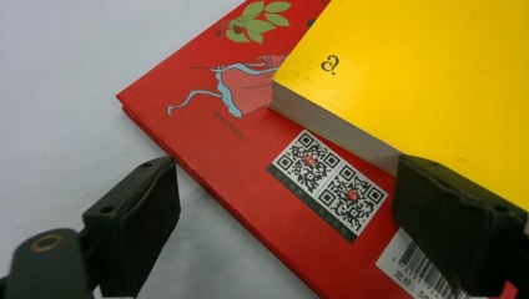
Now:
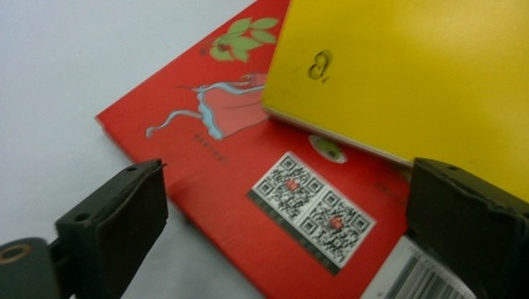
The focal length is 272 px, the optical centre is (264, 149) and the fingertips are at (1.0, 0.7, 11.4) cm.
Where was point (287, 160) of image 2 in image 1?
[304, 136]
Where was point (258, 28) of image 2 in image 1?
[272, 11]
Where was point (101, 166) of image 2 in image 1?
[123, 143]
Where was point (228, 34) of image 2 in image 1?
[243, 16]
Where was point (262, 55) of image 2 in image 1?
[277, 38]
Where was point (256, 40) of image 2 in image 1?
[270, 23]
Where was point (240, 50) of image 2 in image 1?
[255, 32]
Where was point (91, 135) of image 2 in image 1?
[113, 112]
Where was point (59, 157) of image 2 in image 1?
[81, 134]
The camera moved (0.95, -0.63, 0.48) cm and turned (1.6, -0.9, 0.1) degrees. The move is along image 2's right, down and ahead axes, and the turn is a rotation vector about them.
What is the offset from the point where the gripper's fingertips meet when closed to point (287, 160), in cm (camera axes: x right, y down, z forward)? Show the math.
In image 1: (304, 136)
Lens distortion: small
With the camera's turn undone = (304, 136) rotated by (-1.6, 0.9, -0.1) degrees = (308, 144)
Parallax in x = 308 − 287 = 21 px
Pixels from centre = 308 − 264 = 44 px
Depth = (focal length × move right − pixels from centre × move ahead) / parallax = (272 × 0.95 − 44 × 0.48) / 21 = (258.4 − 21.12) / 21 = 237.28 / 21 = 11.3 cm
Right of the camera = (x − centre x) × depth / focal length = (287 − 264) × 11.3 / 272 = 1.0 cm
Down from the camera = (y − centre y) × depth / focal length = (160 − 149) × 11.3 / 272 = 0.5 cm
From the fingertips = (right, down, depth) − fingertips = (1.0, 0.5, 11.3) − (1.0, 0.7, 11.4) = (0.0, -0.2, -0.1) cm
Between the fingers? yes
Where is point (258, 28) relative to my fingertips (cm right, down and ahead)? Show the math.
In image 1: (272, 11)
Lens distortion: small
With the camera's turn undone = (272, 11) rotated by (-1.6, 0.9, -0.1) degrees = (276, 20)
Parallax in x = 276 − 258 = 18 px
Pixels from centre = 276 − 264 = 12 px
Depth = (focal length × move right − pixels from centre × move ahead) / parallax = (272 × 0.95 − 12 × 0.48) / 18 = (258.4 − 5.76) / 18 = 252.64 / 18 = 14.0 cm
Right of the camera = (x − centre x) × depth / focal length = (258 − 264) × 14.0 / 272 = -0.3 cm
Down from the camera = (y − centre y) × depth / focal length = (28 − 149) × 14.0 / 272 = -6.2 cm
From the fingertips = (right, down, depth) − fingertips = (-0.3, -6.2, 14.0) − (1.0, 0.7, 11.4) = (-1.3, -6.9, 2.6) cm
Between the fingers? no
